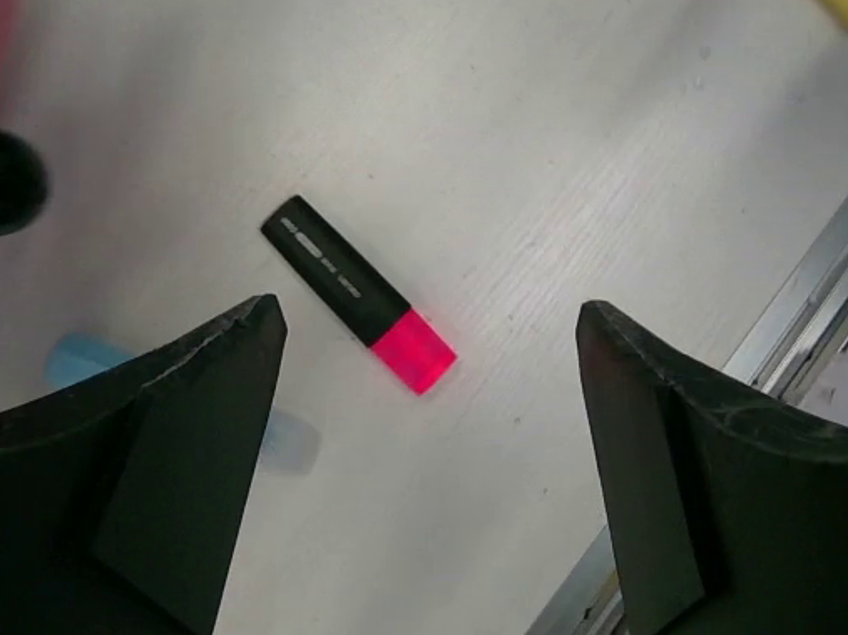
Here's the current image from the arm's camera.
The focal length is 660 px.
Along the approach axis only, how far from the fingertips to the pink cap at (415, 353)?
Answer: ~2.5 in
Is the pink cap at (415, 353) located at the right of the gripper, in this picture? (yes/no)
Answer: no
